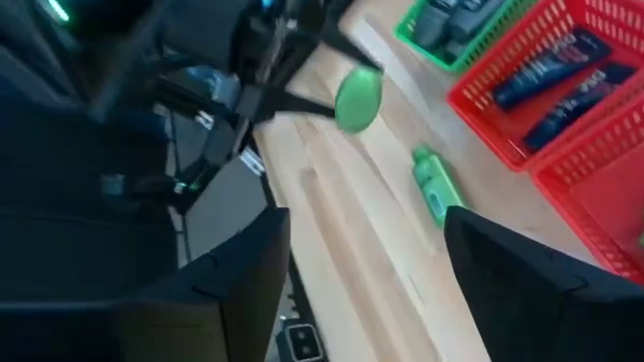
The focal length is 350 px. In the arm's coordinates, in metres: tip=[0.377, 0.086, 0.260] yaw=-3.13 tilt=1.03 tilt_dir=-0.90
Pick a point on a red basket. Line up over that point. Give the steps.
Red basket: at (640, 28)
Going straight down, the gripper lands at: (586, 277)
Gap right in the image: about 0.083 m
Gap up in the image: about 0.183 m
Image right, in the arm's axes = (cos(yaw), sin(yaw)) = (cos(-3.13), sin(-3.13)) = (-1.000, -0.012)
Image up, in the arm's axes = (-sin(yaw), cos(yaw)) = (0.012, -1.000)
Move = gap right * image right + gap up * image up = 0.083 * (-1.000, -0.012) + 0.183 * (0.012, -1.000) = (-0.081, -0.184) m
New position = tip + move = (0.377, 0.086) + (-0.081, -0.184) = (0.296, -0.098) m
Distance to move = sqrt((-0.081)^2 + (-0.184)^2) = 0.201 m
Lined up to begin with (within 0.02 m)? 0.201 >= 0.02, so no
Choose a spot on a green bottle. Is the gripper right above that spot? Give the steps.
Green bottle: at (433, 178)
Going straight down, the gripper lands at: (586, 277)
Gap right in the image: about -0.112 m
Gap up in the image: about 0.105 m
Image right, in the arm's axes = (cos(yaw), sin(yaw)) = (cos(-3.13), sin(-3.13)) = (-1.000, -0.012)
Image up, in the arm's axes = (-sin(yaw), cos(yaw)) = (0.012, -1.000)
Move = gap right * image right + gap up * image up = -0.112 * (-1.000, -0.012) + 0.105 * (0.012, -1.000) = (0.113, -0.104) m
New position = tip + move = (0.377, 0.086) + (0.113, -0.104) = (0.490, -0.018) m
Distance to move = sqrt(0.113^2 + (-0.104)^2) = 0.154 m
Lined up (within 0.02 m)? 0.154 >= 0.02, so no
